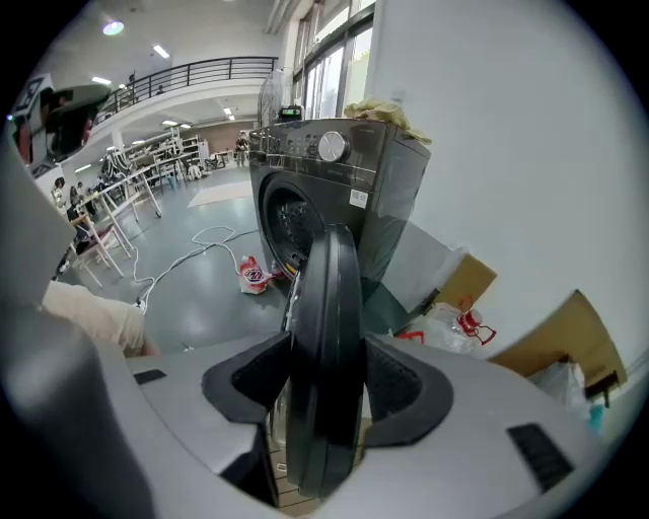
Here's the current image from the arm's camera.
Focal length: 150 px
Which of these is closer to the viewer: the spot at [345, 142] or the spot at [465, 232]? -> the spot at [345, 142]
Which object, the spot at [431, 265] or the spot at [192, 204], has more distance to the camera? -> the spot at [192, 204]
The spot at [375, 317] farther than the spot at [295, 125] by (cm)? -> about 51.5 centimetres
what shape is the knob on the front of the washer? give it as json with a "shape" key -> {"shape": "round"}
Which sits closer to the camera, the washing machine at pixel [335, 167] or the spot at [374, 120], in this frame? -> the spot at [374, 120]
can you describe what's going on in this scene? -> a gripper is right up close to a dark front-loading washing machine in a big indoor space. there's a white cable and a red and white package on the floor, with cardboard and plastic bags by the wall on the right. further back there are tables, people and an upper level with a railing.
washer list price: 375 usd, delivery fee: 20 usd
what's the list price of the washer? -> 375 usd
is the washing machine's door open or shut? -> the door is open.
